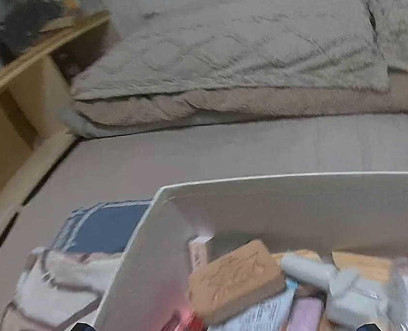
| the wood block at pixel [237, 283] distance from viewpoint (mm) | 217 |
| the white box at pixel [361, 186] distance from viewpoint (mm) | 194 |
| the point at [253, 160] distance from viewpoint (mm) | 472 |
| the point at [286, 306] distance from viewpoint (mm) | 200 |
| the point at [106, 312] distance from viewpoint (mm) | 189 |
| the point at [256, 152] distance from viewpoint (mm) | 486 |
